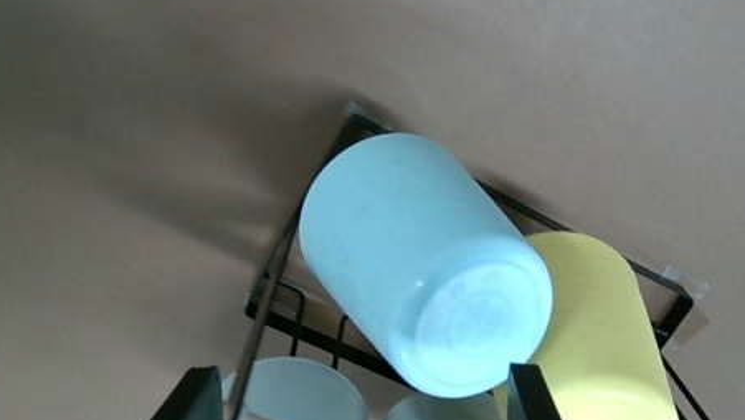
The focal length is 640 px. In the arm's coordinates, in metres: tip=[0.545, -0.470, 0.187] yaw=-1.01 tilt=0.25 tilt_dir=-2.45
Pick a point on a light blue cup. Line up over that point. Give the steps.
Light blue cup: at (425, 263)
Going straight down, the gripper lands at: (369, 296)
Gap right in the image ≈ 0.018 m
Gap up in the image ≈ 0.014 m
Image right, in the arm's axes = (cos(yaw), sin(yaw)) = (cos(-1.01), sin(-1.01)) = (0.532, -0.847)
Image up, in the arm's axes = (-sin(yaw), cos(yaw)) = (0.847, 0.532)
Move = gap right * image right + gap up * image up = 0.018 * (0.532, -0.847) + 0.014 * (0.847, 0.532) = (0.021, -0.008) m
Goal = tip + move = (0.545, -0.470) + (0.021, -0.008) = (0.566, -0.478) m
Distance to move = sqrt(0.021^2 + (-0.008)^2) = 0.022 m
Lined up before the move (within 0.02 m)? 0.022 >= 0.02, so no
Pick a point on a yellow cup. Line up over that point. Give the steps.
Yellow cup: at (597, 356)
Going straight down, the gripper lands at: (369, 296)
Gap right in the image ≈ 0.077 m
Gap up in the image ≈ -0.028 m
Image right, in the arm's axes = (cos(yaw), sin(yaw)) = (cos(-1.01), sin(-1.01)) = (0.532, -0.847)
Image up, in the arm's axes = (-sin(yaw), cos(yaw)) = (0.847, 0.532)
Move = gap right * image right + gap up * image up = 0.077 * (0.532, -0.847) + (-0.028) * (0.847, 0.532) = (0.017, -0.080) m
Goal = tip + move = (0.545, -0.470) + (0.017, -0.080) = (0.562, -0.550) m
Distance to move = sqrt(0.017^2 + (-0.080)^2) = 0.082 m
Lined up before the move (within 0.02 m)? 0.082 >= 0.02, so no
